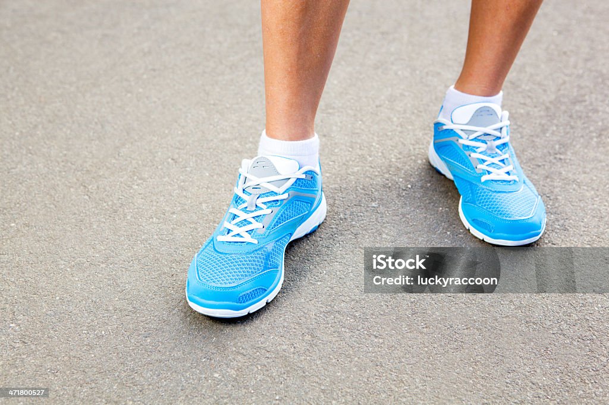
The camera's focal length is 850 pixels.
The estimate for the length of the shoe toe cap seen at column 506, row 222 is 3.6 in.
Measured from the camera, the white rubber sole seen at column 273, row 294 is 35.8 in away.
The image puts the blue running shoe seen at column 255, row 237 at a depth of 36.3 in.
